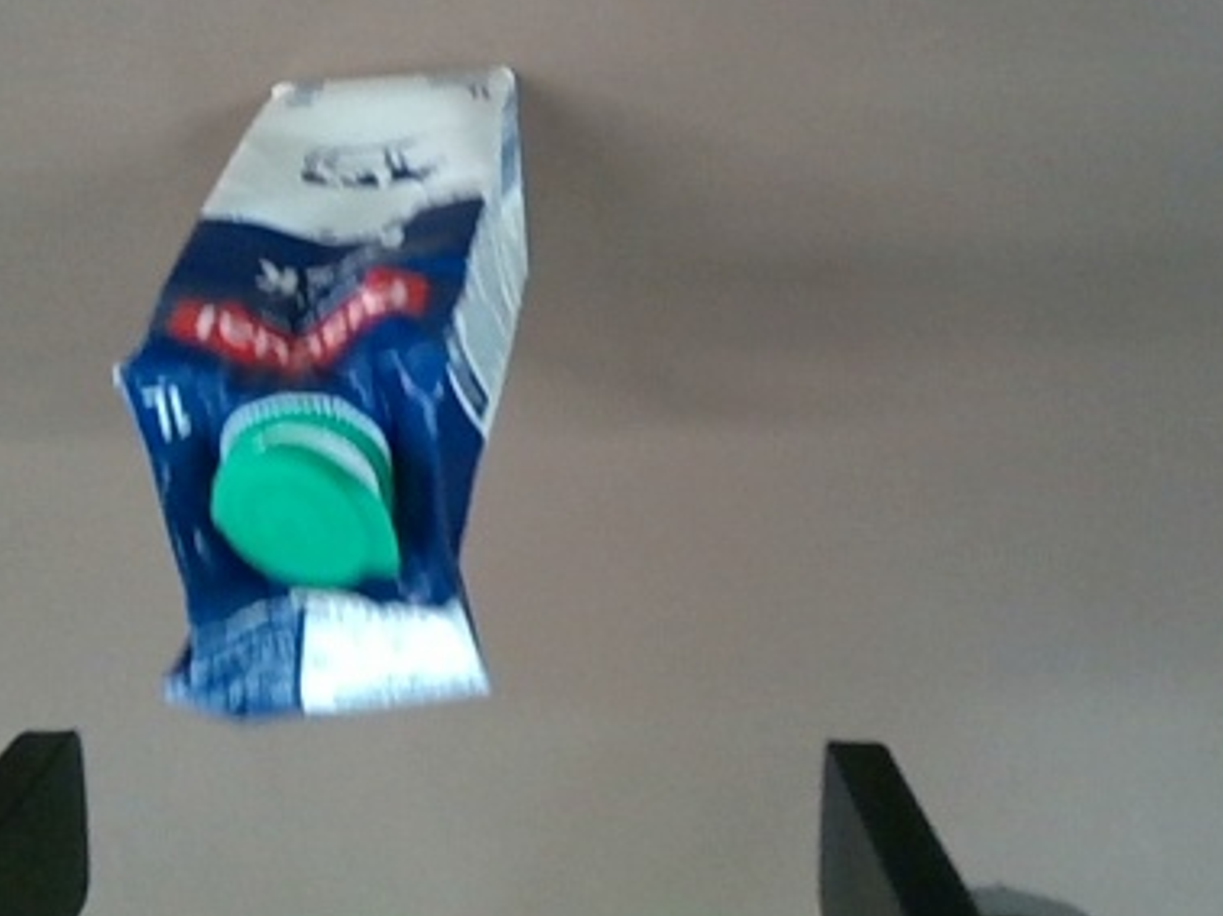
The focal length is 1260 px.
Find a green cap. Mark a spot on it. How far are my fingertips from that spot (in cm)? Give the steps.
Where the fingertips would meet: pixel (466, 771), depth ≈ 16.4 cm
Green cap: pixel (299, 496), depth ≈ 21.4 cm
Ahead = object depth − fingertip depth = 21.4 − 16.4 = 5.0 cm
Right of the fingertips ≈ -3.2 cm
Down from the fingertips ≈ -2.9 cm
Total distance = √(ahead² + right² + down²) = √(5.0² + (-3.2)² + (-2.9)²) = 6.6 cm
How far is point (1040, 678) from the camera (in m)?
0.48
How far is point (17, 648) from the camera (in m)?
0.48
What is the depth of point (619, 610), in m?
0.47
